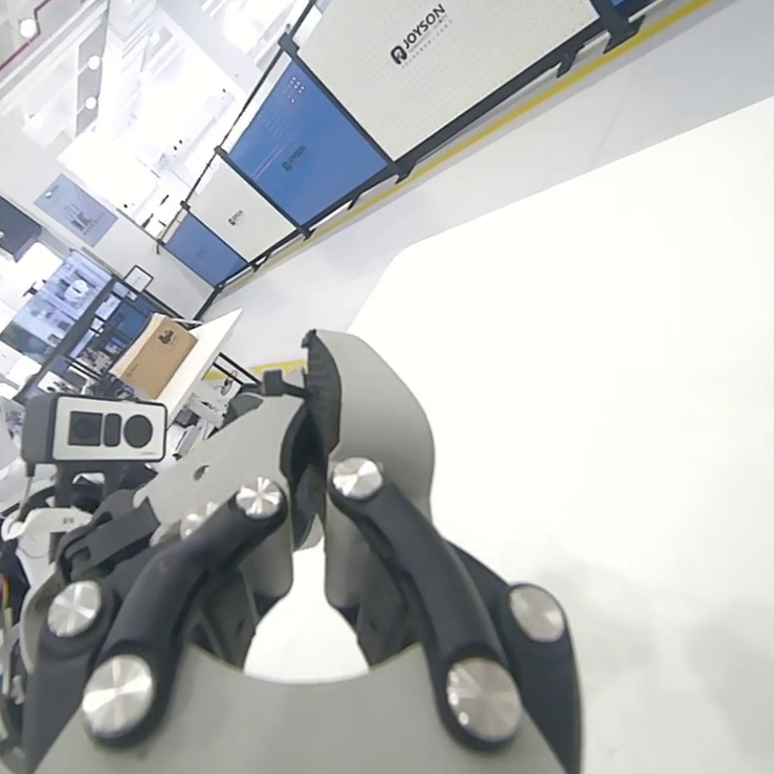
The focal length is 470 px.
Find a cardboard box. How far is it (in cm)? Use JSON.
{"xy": [150, 362], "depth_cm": 181.7}
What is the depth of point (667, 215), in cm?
35.1
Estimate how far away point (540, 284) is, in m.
0.41
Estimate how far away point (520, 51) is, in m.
2.17
